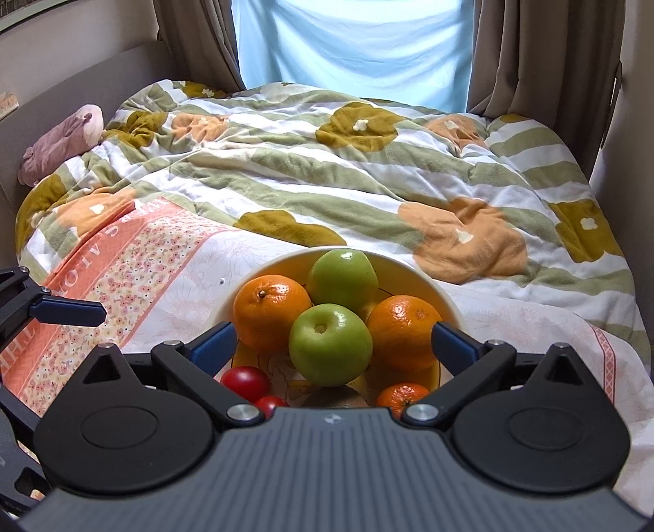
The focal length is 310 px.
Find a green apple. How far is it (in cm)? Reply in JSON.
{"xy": [330, 342], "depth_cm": 17.1}
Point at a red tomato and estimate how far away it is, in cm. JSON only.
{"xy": [246, 381], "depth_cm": 18.7}
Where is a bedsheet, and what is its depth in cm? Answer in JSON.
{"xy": [491, 207], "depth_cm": 60.9}
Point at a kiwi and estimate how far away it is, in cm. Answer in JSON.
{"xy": [339, 396], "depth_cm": 17.2}
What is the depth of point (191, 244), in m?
0.326
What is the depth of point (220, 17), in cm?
106.1
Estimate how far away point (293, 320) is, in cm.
20.2
